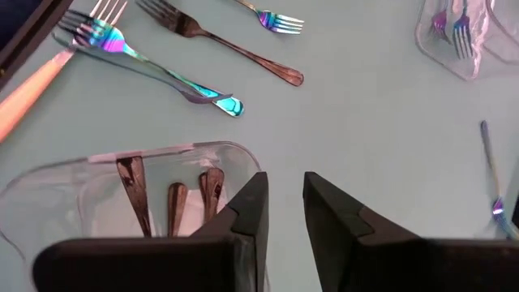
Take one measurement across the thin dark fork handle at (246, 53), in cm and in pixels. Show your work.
True size ≈ 13.6 cm
Endpoints: (203, 31), (302, 81)
Size in the image = sqrt((302 - 203)^2 + (81 - 31)^2) = 111 px
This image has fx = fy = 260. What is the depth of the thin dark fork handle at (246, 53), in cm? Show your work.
Distance from the camera = focal length * true size / size in the image = 260 * 13.6 / 111 = 31.9 cm
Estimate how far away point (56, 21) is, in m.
0.256
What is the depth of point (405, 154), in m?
0.394
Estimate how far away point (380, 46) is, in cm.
38.9
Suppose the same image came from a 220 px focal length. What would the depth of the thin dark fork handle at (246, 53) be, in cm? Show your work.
Distance from the camera = focal length * true size / size in the image = 220 * 13.6 / 111 = 27.0 cm
